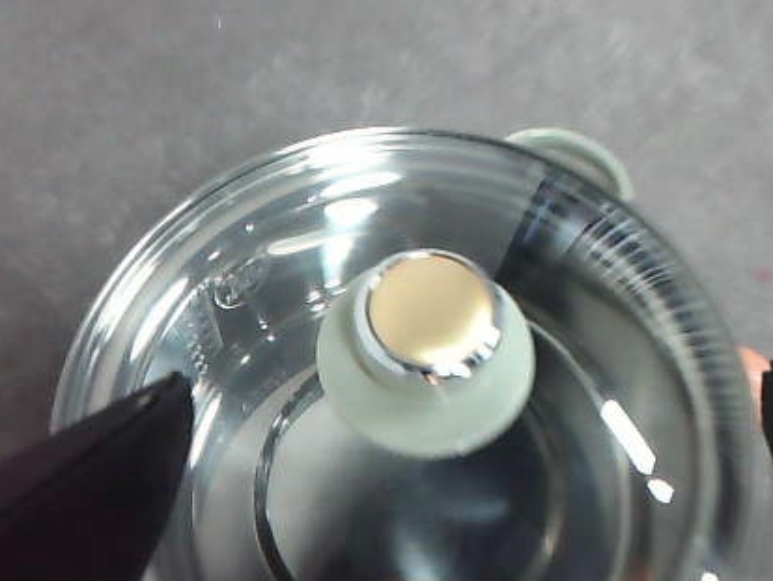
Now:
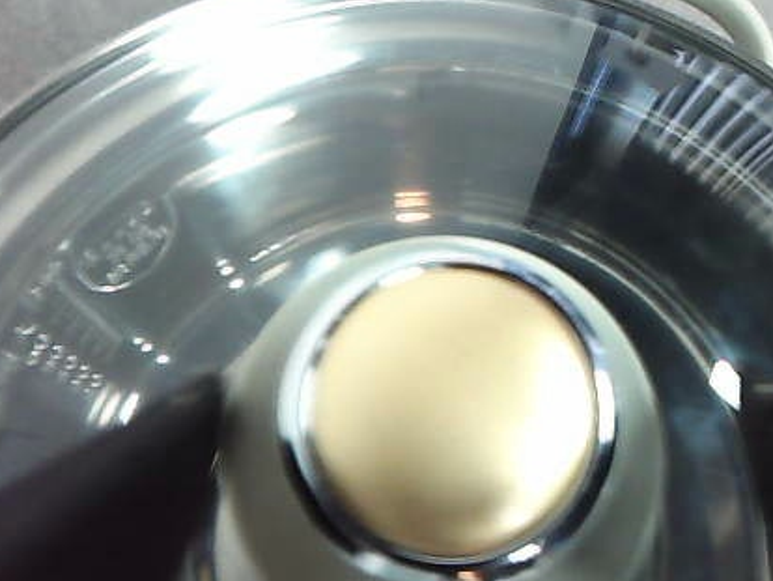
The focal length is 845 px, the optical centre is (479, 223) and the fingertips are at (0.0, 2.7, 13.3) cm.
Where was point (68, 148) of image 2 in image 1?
[233, 209]
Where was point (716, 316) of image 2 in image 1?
[602, 362]
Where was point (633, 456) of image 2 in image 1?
[512, 355]
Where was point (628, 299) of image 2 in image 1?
[553, 349]
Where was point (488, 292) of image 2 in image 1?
[455, 268]
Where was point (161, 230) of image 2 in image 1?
[258, 274]
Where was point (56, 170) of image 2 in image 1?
[225, 221]
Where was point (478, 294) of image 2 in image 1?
[448, 274]
